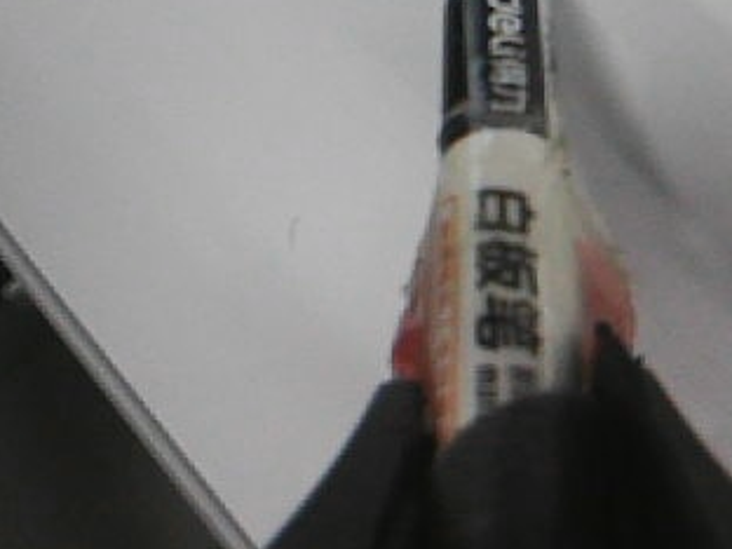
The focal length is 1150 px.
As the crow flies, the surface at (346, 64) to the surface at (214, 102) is 5.9 cm.
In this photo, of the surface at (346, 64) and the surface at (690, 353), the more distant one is the surface at (346, 64).
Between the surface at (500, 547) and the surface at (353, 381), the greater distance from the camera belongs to the surface at (353, 381).
